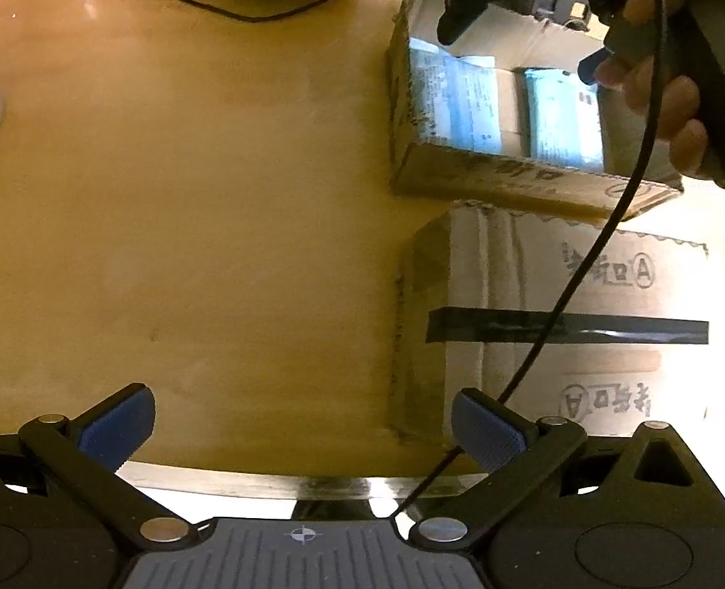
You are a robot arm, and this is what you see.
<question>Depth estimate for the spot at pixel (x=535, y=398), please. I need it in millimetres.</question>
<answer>It's about 244 millimetres away.</answer>
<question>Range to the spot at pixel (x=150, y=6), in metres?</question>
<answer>Approximately 0.321 metres.</answer>
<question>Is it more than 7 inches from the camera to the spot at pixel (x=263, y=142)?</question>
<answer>Yes</answer>
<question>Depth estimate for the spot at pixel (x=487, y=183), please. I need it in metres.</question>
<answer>Estimated at 0.314 metres.</answer>
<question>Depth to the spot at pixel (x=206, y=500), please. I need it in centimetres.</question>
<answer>That's 28.5 centimetres.</answer>
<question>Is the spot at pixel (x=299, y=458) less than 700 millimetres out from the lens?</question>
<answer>Yes</answer>
